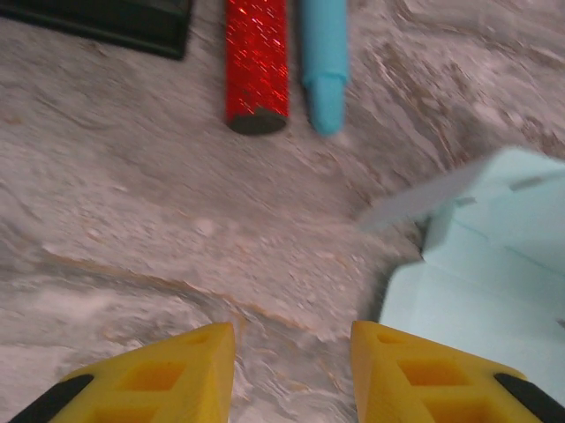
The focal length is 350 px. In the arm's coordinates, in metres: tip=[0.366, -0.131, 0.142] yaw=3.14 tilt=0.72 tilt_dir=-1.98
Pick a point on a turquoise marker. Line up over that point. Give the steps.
Turquoise marker: pixel (326, 62)
Spot straight below the gripper: (222, 310)
Offset right in the image ~ 0.056 m
Offset up in the image ~ 0.157 m
Image right, in the arm's axes = (cos(yaw), sin(yaw)) = (cos(3.14), sin(3.14)) = (-1.000, 0.002)
Image up, in the arm's axes = (-sin(yaw), cos(yaw)) = (-0.002, -1.000)
Move = offset right * image right + offset up * image up = 0.056 * (-1.000, 0.002) + 0.157 * (-0.002, -1.000) = (-0.056, -0.157) m
New position = tip + move = (0.366, -0.131) + (-0.056, -0.157) = (0.310, -0.288) m
Length of the move = sqrt((-0.056)**2 + (-0.157)**2) = 0.167 m
Lined up already (within 0.02 m)? 0.167 >= 0.02, so no
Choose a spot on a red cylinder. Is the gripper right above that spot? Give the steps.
Red cylinder: pixel (257, 62)
Spot straight below the gripper: (222, 310)
Offset right in the image ~ 0.009 m
Offset up in the image ~ 0.144 m
Image right, in the arm's axes = (cos(yaw), sin(yaw)) = (cos(3.14), sin(3.14)) = (-1.000, 0.002)
Image up, in the arm's axes = (-sin(yaw), cos(yaw)) = (-0.002, -1.000)
Move = offset right * image right + offset up * image up = 0.009 * (-1.000, 0.002) + 0.144 * (-0.002, -1.000) = (-0.009, -0.144) m
New position = tip + move = (0.366, -0.131) + (-0.009, -0.144) = (0.357, -0.275) m
Length of the move = sqrt((-0.009)**2 + (-0.144)**2) = 0.144 m
Lined up (within 0.02 m)? 0.144 >= 0.02, so no
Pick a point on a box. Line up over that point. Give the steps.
Box: pixel (482, 264)
Spot straight below the gripper: (222, 310)
Offset right in the image ~ 0.205 m
Offset up in the image ~ 0.030 m
Image right, in the arm's axes = (cos(yaw), sin(yaw)) = (cos(3.14), sin(3.14)) = (-1.000, 0.002)
Image up, in the arm's axes = (-sin(yaw), cos(yaw)) = (-0.002, -1.000)
Move = offset right * image right + offset up * image up = 0.205 * (-1.000, 0.002) + 0.030 * (-0.002, -1.000) = (-0.205, -0.030) m
New position = tip + move = (0.366, -0.131) + (-0.205, -0.030) = (0.161, -0.161) m
Length of the move = sqrt((-0.205)**2 + (-0.030)**2) = 0.207 m
Lined up already (within 0.02 m)? 0.207 >= 0.02, so no
